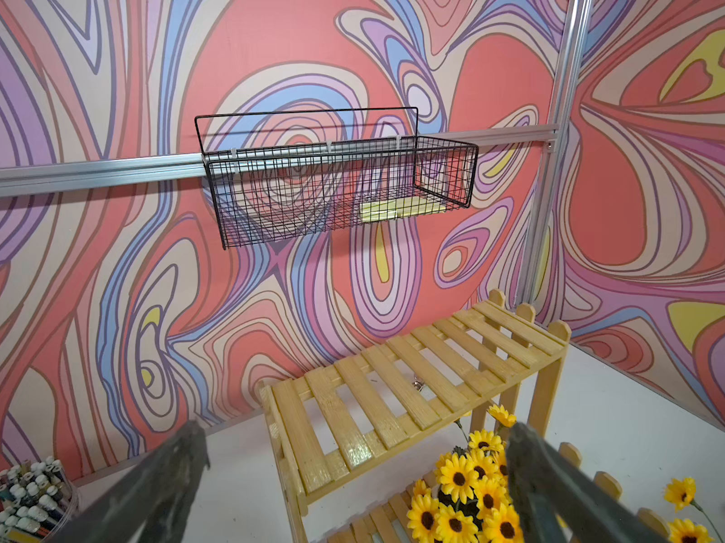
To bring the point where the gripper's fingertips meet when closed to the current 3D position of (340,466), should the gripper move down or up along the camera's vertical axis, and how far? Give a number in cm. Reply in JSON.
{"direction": "down", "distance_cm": 7.5}

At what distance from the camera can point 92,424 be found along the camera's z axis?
490 mm

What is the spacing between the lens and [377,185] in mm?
607

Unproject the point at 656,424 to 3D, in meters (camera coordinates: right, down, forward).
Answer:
(0.512, 0.251, 0.556)

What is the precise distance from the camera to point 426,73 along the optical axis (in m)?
0.584

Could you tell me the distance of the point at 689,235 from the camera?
1.916 ft

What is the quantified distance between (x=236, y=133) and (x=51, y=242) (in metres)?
0.292

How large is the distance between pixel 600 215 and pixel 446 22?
0.515 meters

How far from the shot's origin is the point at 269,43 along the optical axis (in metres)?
0.450

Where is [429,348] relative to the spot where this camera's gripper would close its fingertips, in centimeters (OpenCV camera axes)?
(7.2, 2.5, 21.9)

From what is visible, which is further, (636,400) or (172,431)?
(636,400)

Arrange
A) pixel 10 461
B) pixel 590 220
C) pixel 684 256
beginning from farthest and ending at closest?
pixel 590 220, pixel 684 256, pixel 10 461

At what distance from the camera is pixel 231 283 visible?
1.754 feet

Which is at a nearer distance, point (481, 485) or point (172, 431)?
point (481, 485)

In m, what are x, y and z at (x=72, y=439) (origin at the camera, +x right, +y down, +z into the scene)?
(-0.478, 0.259, 0.483)

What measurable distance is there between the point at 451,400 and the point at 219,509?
16.44 inches

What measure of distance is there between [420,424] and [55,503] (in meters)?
0.376

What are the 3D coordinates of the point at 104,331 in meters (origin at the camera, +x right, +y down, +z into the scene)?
(-0.406, 0.089, 0.461)

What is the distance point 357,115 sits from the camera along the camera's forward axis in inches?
21.65

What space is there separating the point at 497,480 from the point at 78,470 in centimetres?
66.0

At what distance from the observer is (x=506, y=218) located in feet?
2.634

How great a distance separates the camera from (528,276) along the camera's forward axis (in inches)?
35.16

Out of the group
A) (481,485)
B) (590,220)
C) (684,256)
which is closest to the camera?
(481,485)

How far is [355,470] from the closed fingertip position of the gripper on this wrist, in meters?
0.134

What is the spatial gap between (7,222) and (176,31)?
12.66 inches

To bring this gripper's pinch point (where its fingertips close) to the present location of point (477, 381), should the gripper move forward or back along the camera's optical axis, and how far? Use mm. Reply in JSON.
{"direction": "forward", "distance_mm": 178}

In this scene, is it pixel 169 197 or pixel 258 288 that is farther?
pixel 258 288
